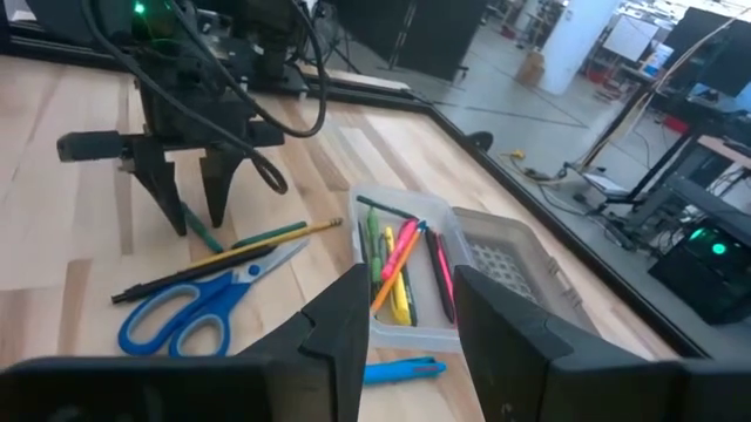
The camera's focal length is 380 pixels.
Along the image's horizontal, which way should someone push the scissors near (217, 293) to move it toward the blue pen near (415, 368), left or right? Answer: right
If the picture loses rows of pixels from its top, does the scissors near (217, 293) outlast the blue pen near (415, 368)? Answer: no
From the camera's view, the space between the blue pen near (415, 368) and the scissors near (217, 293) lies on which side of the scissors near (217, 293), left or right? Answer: right
